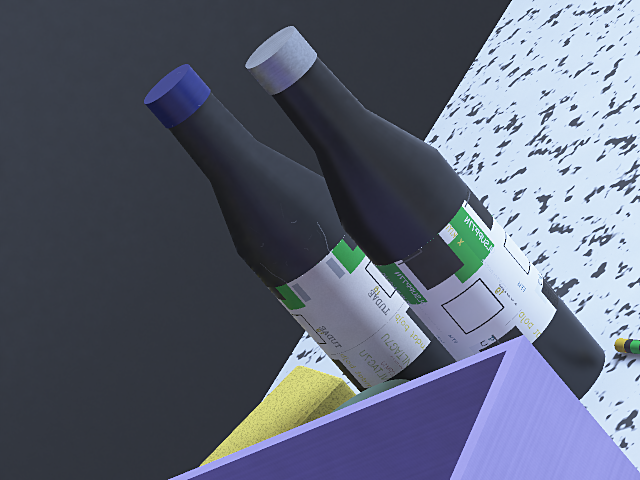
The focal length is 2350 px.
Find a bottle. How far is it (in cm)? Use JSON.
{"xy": [423, 222], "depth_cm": 111.9}
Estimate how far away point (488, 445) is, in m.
0.792
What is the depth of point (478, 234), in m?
1.133
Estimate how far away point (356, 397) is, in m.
1.216
